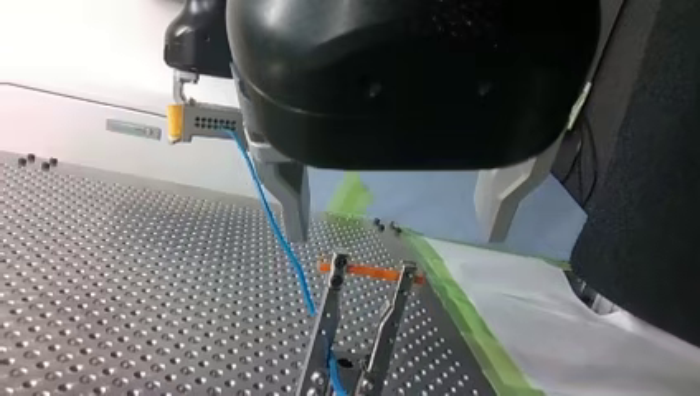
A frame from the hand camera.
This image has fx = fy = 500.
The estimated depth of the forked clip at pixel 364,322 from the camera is nineteen inches.
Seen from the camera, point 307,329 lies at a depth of eighteen inches.
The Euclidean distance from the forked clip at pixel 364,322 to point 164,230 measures eleven inches.
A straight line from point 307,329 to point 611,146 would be thirty-nine inches long.
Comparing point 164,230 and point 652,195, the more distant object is point 652,195.
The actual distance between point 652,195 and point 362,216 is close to eighteen inches.
